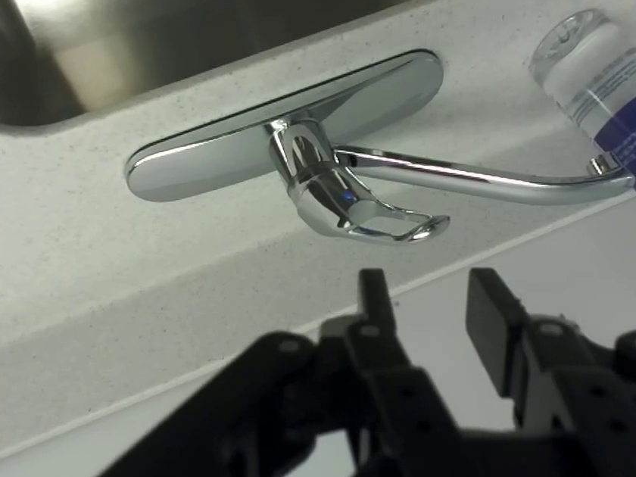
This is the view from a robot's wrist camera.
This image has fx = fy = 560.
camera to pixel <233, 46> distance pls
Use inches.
About 16.1 in

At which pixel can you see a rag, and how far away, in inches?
There isn't a rag in this view.

